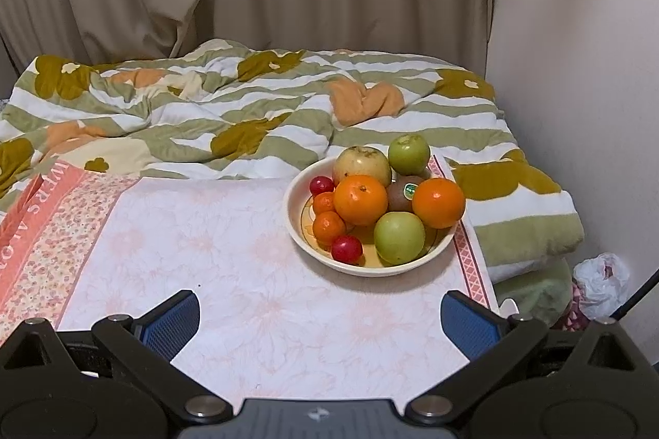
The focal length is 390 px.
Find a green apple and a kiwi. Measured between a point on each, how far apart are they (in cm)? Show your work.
Green apple: pixel (399, 231), depth ≈ 37.6 cm
Kiwi: pixel (399, 199), depth ≈ 42.6 cm
Offset across the image ≈ 3.4 cm
Depth offset = 42.6 − 37.6 = 5.0 cm
Distance = √(offset across the image² + depth offset²) = √(3.4² + 5.0²) = 6.0 cm
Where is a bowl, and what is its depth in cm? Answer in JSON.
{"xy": [299, 215], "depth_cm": 44.9}
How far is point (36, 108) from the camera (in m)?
0.994
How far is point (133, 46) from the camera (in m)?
1.325
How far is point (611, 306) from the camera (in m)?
0.610
